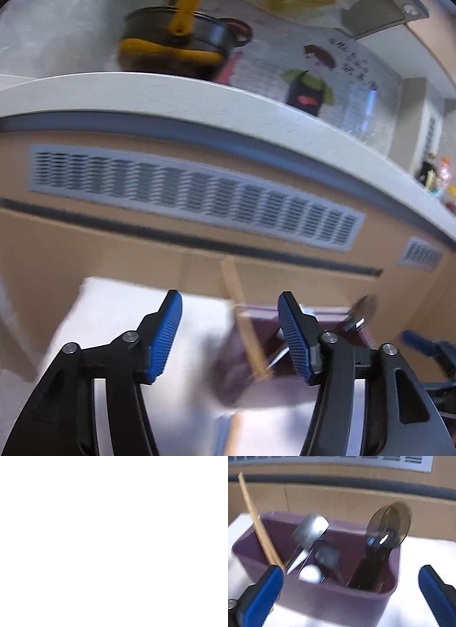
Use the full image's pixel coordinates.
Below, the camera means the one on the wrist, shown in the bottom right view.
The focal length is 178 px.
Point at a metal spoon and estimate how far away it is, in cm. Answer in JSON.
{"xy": [311, 532], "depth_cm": 20.2}
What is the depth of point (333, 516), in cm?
36.0
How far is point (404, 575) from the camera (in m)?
0.26
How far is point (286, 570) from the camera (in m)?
0.21
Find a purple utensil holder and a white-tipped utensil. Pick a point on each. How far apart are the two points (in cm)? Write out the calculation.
Purple utensil holder: at (339, 605), depth ≈ 15.3 cm
White-tipped utensil: at (310, 574), depth ≈ 15.4 cm
Difference in the image plane ≈ 4.1 cm
Depth difference = 15.4 − 15.3 = 0.1 cm
Total distance = √(difference in the image plane² + depth difference²) = √(4.1² + 0.1²) = 4.1 cm
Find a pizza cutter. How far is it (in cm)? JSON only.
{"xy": [390, 522], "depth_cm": 17.2}
